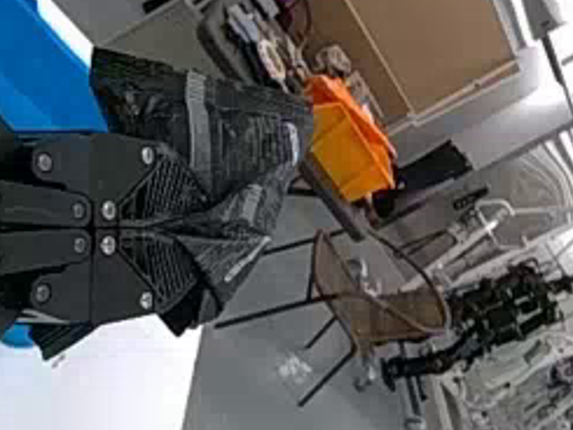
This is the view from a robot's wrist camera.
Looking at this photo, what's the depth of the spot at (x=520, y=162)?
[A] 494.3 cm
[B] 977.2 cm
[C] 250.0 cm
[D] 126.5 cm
[A]
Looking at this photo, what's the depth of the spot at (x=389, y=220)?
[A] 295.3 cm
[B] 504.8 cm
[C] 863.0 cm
[B]
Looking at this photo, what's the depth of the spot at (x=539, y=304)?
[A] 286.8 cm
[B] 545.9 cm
[A]
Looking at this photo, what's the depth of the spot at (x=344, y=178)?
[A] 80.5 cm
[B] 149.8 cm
[B]
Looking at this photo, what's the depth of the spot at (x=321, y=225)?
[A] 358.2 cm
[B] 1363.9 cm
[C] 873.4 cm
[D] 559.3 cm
[A]
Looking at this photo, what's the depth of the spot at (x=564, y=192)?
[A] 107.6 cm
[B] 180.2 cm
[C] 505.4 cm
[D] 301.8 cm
[C]
